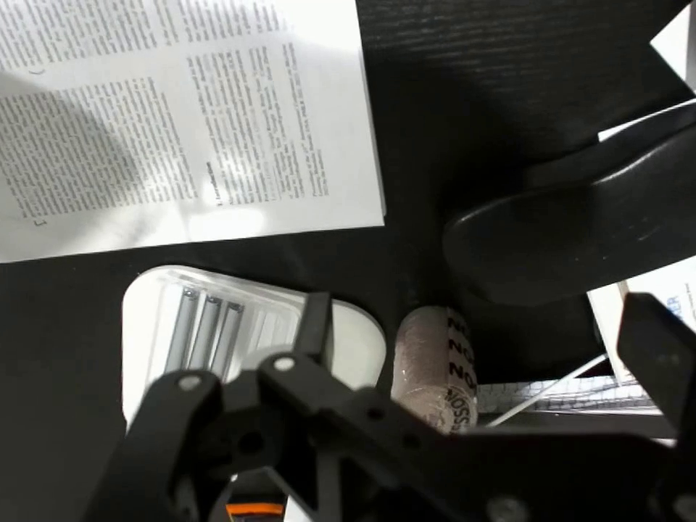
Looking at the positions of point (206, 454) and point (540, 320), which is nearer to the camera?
point (206, 454)

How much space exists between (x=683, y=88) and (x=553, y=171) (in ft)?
0.259

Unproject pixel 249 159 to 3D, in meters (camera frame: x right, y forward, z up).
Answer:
(-0.055, 0.304, 0.057)

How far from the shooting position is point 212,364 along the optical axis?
0.365 meters

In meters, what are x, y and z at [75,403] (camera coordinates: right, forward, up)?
(-0.209, 0.423, -0.110)

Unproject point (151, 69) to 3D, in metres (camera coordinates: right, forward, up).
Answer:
(-0.101, 0.283, 0.099)

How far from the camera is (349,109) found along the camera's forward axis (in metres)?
0.283

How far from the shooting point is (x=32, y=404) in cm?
42.7

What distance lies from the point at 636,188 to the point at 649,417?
0.173 meters

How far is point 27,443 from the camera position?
0.453m

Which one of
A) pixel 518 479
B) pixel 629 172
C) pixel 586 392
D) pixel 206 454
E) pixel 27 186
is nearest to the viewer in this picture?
pixel 518 479

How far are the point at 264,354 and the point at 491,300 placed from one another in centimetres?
15.8

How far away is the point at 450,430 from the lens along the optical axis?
280 millimetres

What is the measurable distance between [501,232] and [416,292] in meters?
0.090

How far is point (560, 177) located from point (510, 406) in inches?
6.76

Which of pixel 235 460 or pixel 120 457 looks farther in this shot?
pixel 235 460

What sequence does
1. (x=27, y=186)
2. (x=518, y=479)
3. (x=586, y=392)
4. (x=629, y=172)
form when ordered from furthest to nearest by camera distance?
1. (x=586, y=392)
2. (x=27, y=186)
3. (x=629, y=172)
4. (x=518, y=479)

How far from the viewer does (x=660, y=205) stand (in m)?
0.257

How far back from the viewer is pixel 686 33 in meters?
0.252

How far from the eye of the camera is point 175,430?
0.095 meters

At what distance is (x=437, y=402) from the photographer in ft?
0.914

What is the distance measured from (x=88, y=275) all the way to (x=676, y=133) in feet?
1.149
